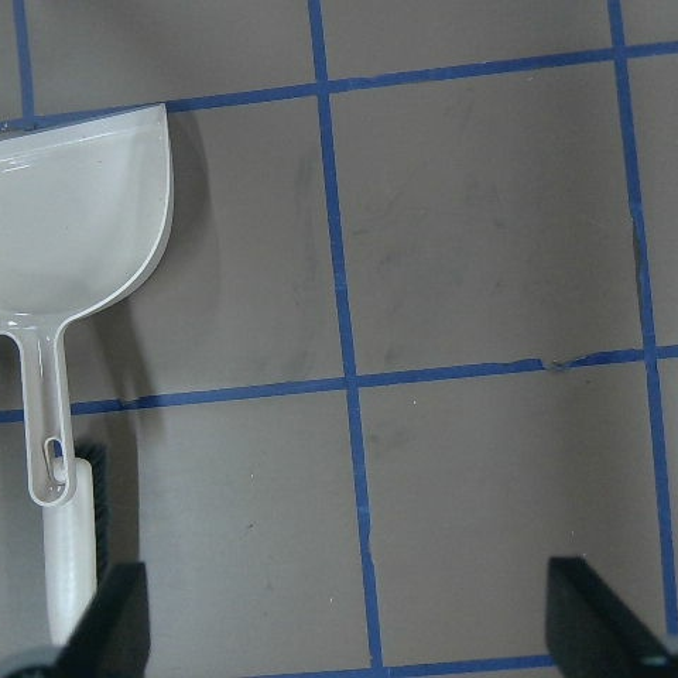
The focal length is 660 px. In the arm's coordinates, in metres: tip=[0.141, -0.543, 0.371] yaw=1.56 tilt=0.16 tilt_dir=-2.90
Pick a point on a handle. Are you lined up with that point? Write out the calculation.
Handle: pixel (44, 375)
Where the gripper would land: (335, 435)
Gap right in the image ≈ -0.208 m
Gap up in the image ≈ 0.054 m
Image right, in the arm's axes = (cos(yaw), sin(yaw)) = (cos(1.56), sin(1.56)) = (0.011, 1.000)
Image up, in the arm's axes = (-sin(yaw), cos(yaw)) = (-1.000, 0.011)
Move = gap right * image right + gap up * image up = -0.208 * (0.011, 1.000) + 0.054 * (-1.000, 0.011) = (-0.056, -0.207) m
New position = tip + move = (0.141, -0.543) + (-0.056, -0.207) = (0.085, -0.750) m
Length of the move = sqrt((-0.056)^2 + (-0.207)^2) = 0.214 m
Lined up (within 0.02 m)? 0.214 >= 0.02, so no
